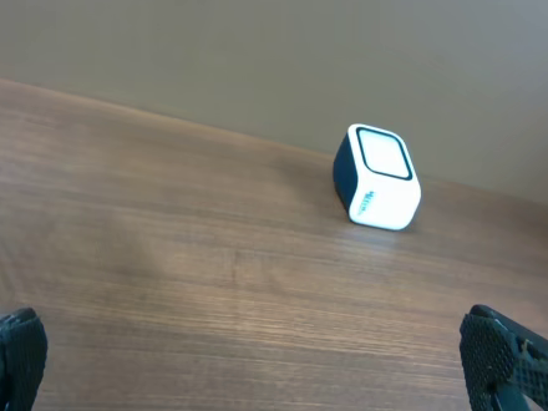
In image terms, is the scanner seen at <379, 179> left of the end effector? No.
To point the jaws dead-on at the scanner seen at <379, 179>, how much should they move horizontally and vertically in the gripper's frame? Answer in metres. 0.148 m to the right / 0.134 m down.
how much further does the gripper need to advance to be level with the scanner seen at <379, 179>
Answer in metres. About 0.372 m.
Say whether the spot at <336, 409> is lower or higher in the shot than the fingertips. Lower.
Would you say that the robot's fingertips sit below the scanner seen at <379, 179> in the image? Yes.
